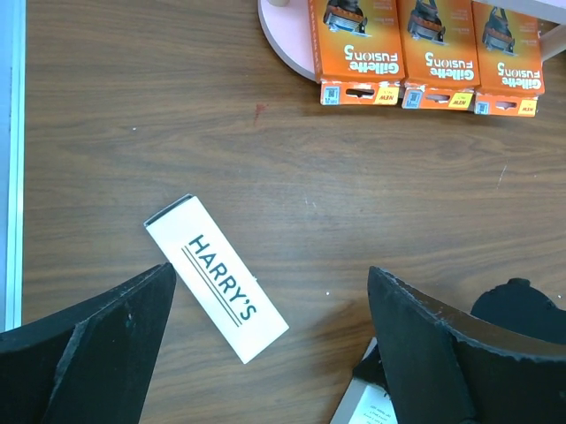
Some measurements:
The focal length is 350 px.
point x=138, y=225 camera distance (millimetres) = 354
depth at point x=107, y=34 (millimetres) = 360
point x=456, y=204 / point x=186, y=392 distance (millimetres) = 396
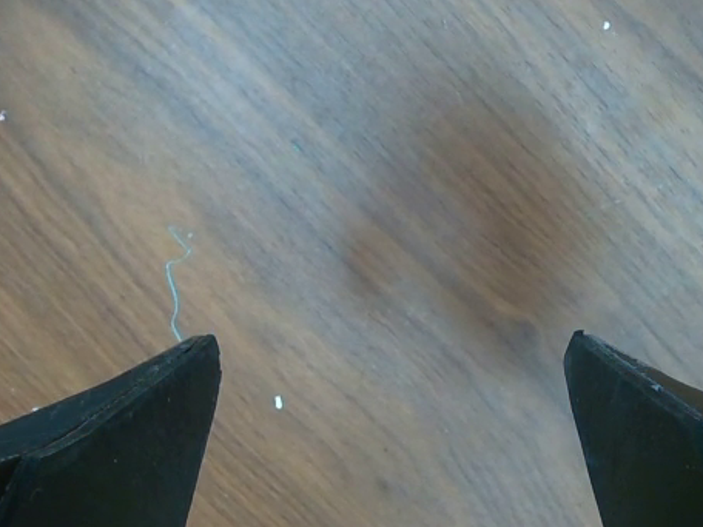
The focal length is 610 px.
point x=515, y=278 camera distance (millimetres) = 205
depth at point x=30, y=65 (millimetres) = 232
point x=301, y=301 / point x=30, y=65 distance (millimetres) = 133
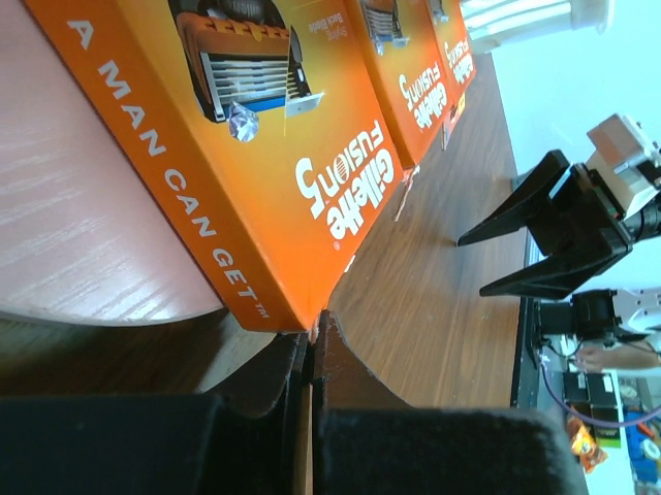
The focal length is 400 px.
point x=253, y=277 camera distance (millimetres) = 106
depth at point x=261, y=196 (millimetres) = 102
point x=0, y=242 / point x=441, y=48 distance (millimetres) = 261
